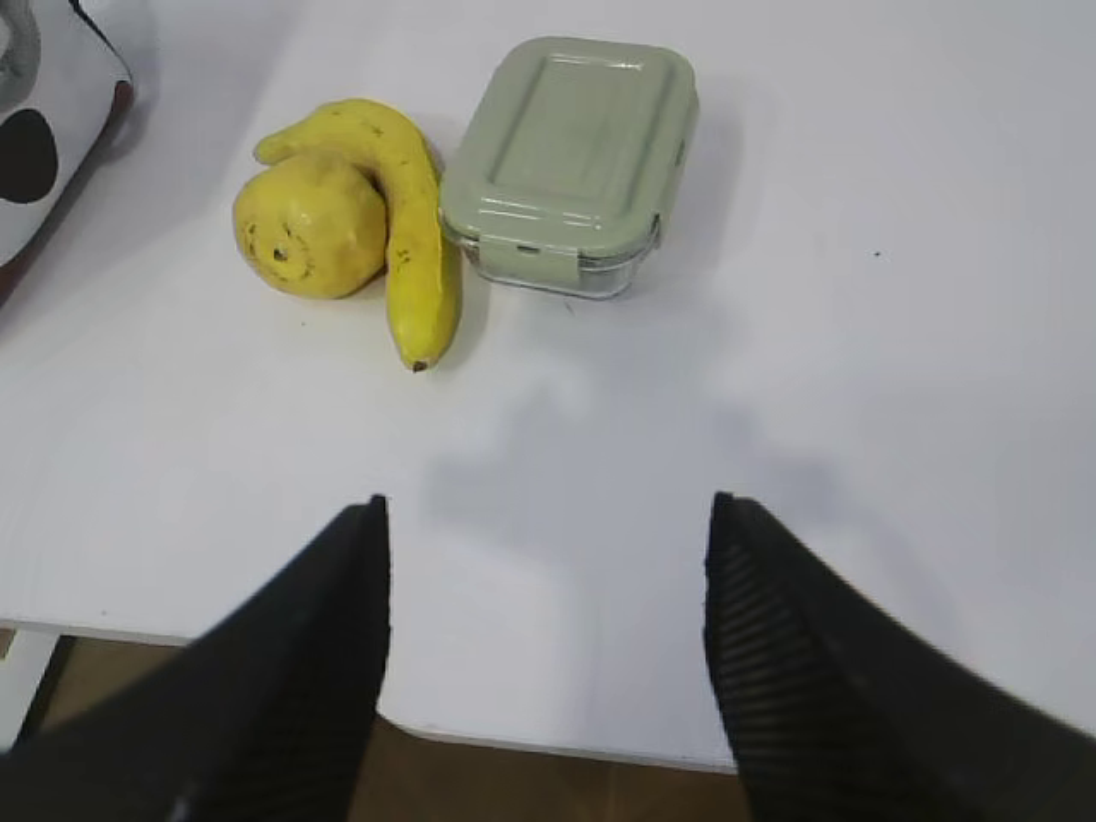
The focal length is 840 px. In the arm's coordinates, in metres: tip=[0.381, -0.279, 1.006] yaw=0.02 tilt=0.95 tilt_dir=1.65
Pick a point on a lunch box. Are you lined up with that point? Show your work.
Lunch box: pixel (574, 158)
Spot straight below the gripper: (582, 742)
Error right in the picture ≈ 0.007 m
Error up in the picture ≈ 0.241 m
Picture right, in the arm's axes = (cos(yaw), sin(yaw)) = (cos(0.02), sin(0.02)) = (1.000, 0.020)
Picture up, in the arm's axes = (-sin(yaw), cos(yaw)) = (-0.020, 1.000)
Move = error right × picture right + error up × picture up = 0.007 × (1.000, 0.020) + 0.241 × (-0.020, 1.000) = (0.002, 0.241) m
Target = tip + move = (0.381, -0.279) + (0.002, 0.241) = (0.383, -0.038) m
Distance to move = √(0.002² + 0.241²) = 0.241 m
Lined up (within 0.02 m)? 0.241 ≥ 0.02, so no
